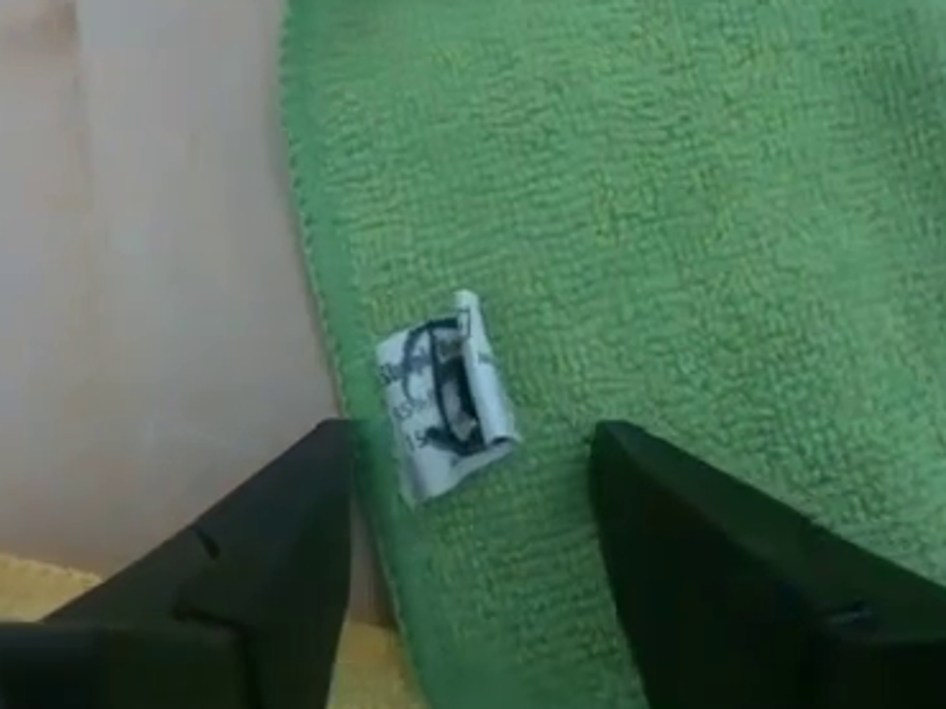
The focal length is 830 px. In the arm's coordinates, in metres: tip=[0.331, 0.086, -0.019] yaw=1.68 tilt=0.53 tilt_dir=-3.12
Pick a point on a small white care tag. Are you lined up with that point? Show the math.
Small white care tag: pixel (443, 400)
Going straight down, the gripper lands at: (467, 449)
Error right in the image ≈ -0.003 m
Error up in the image ≈ 0.006 m
Image right, in the arm's axes = (cos(yaw), sin(yaw)) = (cos(1.68), sin(1.68)) = (-0.109, 0.994)
Image up, in the arm's axes = (-sin(yaw), cos(yaw)) = (-0.994, -0.109)
Move = error right × image right + error up × image up = -0.003 × (-0.109, 0.994) + 0.006 × (-0.994, -0.109) = (-0.006, -0.004) m
Goal = tip + move = (0.331, 0.086) + (-0.006, -0.004) = (0.325, 0.082) m
Distance to move = √((-0.006)² + (-0.004)²) = 0.007 m
Lined up (within 0.02 m)? 0.007 < 0.02, so yes
